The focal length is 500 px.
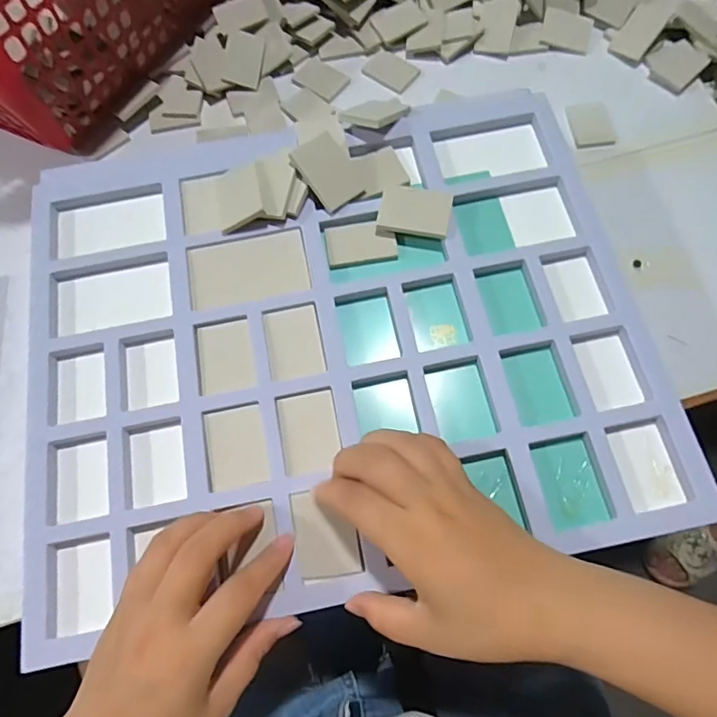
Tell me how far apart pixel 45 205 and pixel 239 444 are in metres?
0.260

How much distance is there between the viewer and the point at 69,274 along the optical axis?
39.0 cm

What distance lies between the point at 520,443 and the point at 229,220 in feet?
0.868

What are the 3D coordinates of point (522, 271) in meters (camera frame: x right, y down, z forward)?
(0.123, -0.065, 0.376)

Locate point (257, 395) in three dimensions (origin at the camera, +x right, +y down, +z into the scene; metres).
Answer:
(-0.069, 0.025, 0.343)

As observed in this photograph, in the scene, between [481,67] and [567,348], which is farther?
[481,67]

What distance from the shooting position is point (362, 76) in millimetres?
555

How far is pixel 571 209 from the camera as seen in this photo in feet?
1.293

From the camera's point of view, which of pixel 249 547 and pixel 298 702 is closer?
pixel 249 547

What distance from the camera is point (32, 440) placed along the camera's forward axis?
33.7 cm

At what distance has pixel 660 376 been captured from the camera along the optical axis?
335mm

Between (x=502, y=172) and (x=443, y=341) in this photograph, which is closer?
(x=443, y=341)

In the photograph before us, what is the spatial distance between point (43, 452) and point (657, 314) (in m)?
0.506

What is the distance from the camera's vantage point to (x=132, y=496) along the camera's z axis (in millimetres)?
330

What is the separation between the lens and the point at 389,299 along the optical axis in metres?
0.368

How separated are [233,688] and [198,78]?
0.563 meters

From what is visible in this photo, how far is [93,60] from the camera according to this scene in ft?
1.601

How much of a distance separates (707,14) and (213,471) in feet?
2.371

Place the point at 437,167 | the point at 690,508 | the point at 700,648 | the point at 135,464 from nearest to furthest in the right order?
1. the point at 700,648
2. the point at 690,508
3. the point at 135,464
4. the point at 437,167

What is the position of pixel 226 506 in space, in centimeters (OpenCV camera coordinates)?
(-8.4, 9.3, 31.7)

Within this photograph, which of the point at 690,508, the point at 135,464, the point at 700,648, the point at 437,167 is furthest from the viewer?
the point at 437,167

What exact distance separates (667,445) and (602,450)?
0.046 metres

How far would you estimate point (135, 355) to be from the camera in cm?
36.8
